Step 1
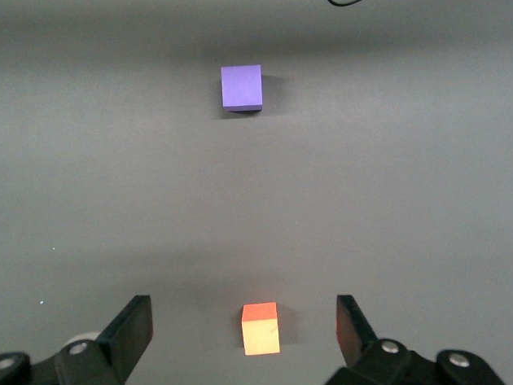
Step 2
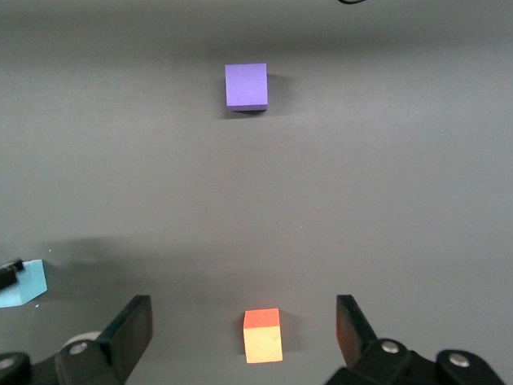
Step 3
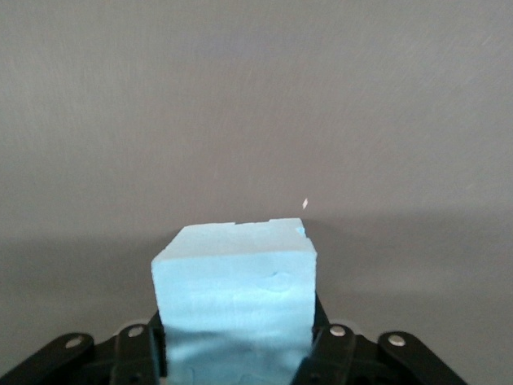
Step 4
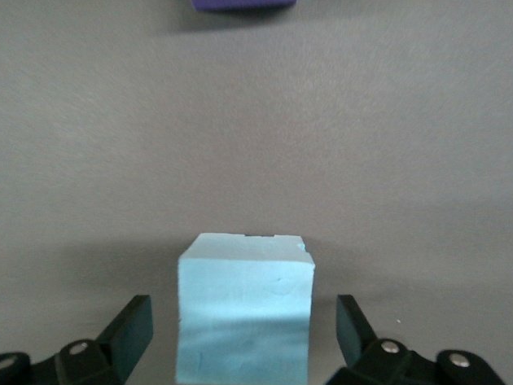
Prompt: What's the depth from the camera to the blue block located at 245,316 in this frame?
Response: About 5.8 inches.

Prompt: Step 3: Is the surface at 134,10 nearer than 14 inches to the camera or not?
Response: Yes.

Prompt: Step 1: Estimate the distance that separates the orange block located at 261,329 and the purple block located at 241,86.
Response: About 15.9 inches.

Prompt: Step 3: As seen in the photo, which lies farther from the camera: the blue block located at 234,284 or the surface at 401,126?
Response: The surface at 401,126.

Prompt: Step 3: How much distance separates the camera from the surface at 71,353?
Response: About 4.1 inches.

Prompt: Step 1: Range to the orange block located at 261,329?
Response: About 21.2 inches.

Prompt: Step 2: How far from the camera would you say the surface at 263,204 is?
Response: About 21.7 inches.

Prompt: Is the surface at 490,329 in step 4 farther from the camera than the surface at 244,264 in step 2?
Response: No.

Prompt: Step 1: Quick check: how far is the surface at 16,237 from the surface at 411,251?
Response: About 28.9 inches.

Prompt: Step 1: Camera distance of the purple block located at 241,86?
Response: About 19.4 inches.

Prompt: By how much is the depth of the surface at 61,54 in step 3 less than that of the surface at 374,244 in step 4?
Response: 1.4 inches.

